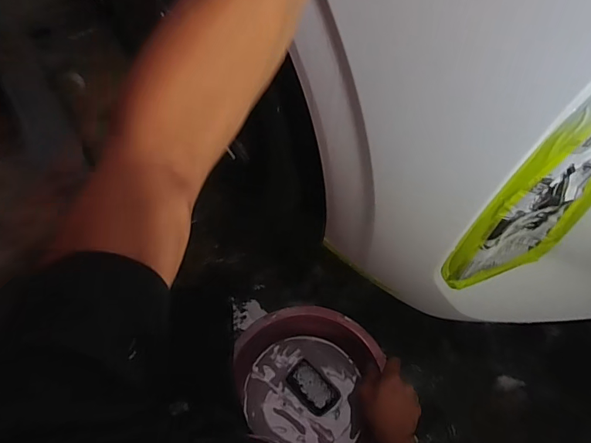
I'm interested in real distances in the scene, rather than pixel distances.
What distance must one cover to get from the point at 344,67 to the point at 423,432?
0.73 metres

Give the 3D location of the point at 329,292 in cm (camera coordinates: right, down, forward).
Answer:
(7.7, 15.8, 97.6)

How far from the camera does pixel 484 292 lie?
2.187 ft

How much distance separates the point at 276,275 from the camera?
1.00 metres

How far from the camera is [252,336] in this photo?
0.74 meters

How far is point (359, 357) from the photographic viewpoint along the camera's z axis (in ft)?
2.47

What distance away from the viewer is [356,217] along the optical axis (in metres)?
0.61

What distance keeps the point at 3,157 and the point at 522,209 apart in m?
1.28

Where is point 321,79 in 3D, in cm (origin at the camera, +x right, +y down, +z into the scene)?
(2.7, -14.9, 46.0)

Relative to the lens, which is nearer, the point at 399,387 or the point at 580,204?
the point at 580,204

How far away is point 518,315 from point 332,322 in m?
0.29

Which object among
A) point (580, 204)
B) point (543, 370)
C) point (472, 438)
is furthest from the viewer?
point (543, 370)

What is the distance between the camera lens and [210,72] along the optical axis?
0.26 metres

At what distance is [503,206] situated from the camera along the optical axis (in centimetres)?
44.3

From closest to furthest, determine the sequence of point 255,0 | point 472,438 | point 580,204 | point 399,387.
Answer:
point 255,0 → point 580,204 → point 399,387 → point 472,438

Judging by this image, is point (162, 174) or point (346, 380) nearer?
point (162, 174)

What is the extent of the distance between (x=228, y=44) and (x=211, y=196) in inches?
28.92

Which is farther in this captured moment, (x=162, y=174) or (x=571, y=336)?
(x=571, y=336)

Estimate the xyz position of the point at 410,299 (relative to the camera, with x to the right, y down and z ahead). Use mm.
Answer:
(187, 127, 708)

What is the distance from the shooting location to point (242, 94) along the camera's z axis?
281mm

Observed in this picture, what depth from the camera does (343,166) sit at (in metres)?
0.54

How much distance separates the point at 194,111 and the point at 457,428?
33.11 inches

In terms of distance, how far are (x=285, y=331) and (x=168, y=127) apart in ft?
1.87
